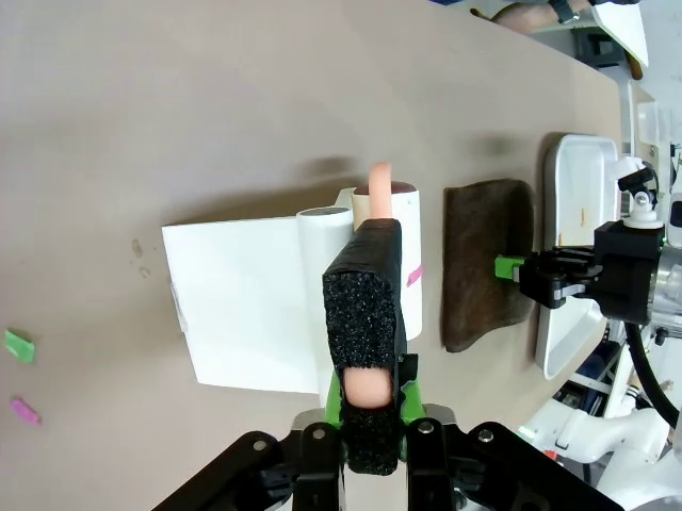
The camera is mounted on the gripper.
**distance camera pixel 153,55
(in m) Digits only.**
0.180

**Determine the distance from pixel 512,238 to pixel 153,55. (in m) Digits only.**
0.373

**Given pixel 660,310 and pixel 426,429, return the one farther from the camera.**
pixel 660,310

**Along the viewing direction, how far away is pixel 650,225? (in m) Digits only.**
0.257

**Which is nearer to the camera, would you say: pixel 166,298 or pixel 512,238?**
pixel 166,298

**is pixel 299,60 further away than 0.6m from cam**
no

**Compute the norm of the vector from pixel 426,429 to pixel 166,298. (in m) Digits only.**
0.173

